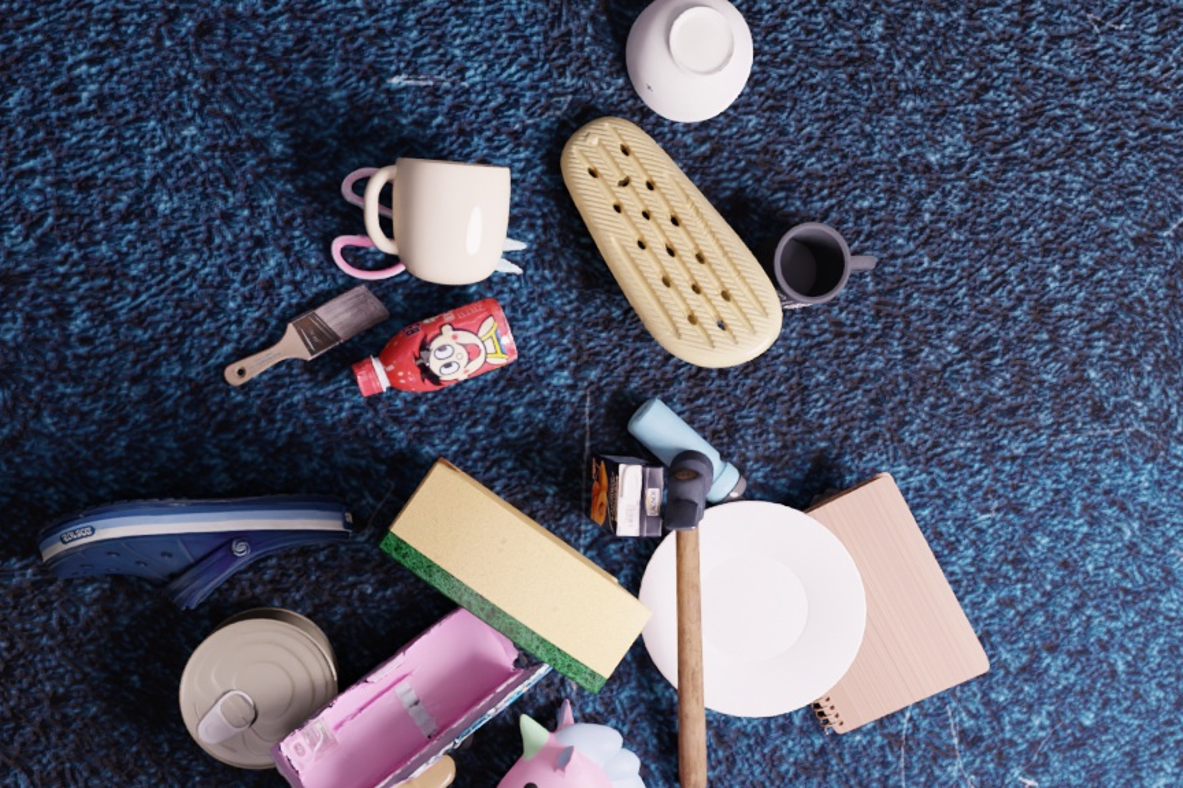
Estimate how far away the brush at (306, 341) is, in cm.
109.3
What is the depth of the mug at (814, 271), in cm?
114.0
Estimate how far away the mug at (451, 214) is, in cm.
105.2
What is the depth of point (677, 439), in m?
1.13
